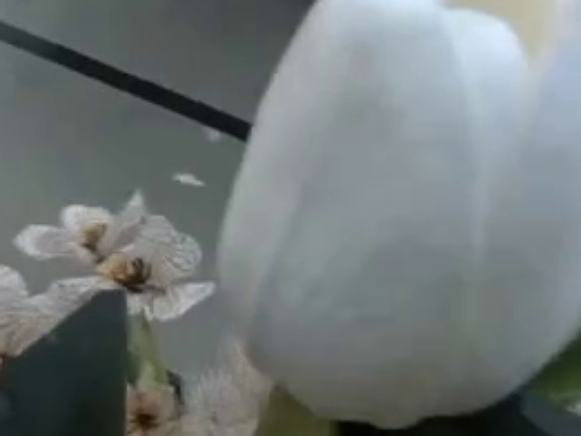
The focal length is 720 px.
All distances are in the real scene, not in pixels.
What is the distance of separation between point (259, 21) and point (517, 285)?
2.127 m

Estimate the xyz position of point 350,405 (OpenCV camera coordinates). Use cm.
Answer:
(0.6, 2.0, 8.0)

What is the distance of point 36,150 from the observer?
158.9 cm

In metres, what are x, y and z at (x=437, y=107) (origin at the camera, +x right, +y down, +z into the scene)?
(0.013, -0.010, 0.067)

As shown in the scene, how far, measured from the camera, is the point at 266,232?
0.247 ft

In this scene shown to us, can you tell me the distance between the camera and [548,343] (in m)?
0.077

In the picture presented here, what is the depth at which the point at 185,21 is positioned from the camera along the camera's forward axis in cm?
202.4

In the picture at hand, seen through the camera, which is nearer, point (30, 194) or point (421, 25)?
point (421, 25)

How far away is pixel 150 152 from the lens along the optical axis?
168.6 centimetres

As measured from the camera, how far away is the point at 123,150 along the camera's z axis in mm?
1666

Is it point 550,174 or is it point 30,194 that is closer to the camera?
point 550,174

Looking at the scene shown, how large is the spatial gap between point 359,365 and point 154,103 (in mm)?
1770

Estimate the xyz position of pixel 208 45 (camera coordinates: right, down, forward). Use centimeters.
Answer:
(-23.5, -48.2, 198.1)

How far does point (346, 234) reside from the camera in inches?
2.81

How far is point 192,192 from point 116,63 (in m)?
0.456

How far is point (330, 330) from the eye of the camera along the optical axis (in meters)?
0.075

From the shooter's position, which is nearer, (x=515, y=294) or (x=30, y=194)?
(x=515, y=294)

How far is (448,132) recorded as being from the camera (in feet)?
0.222
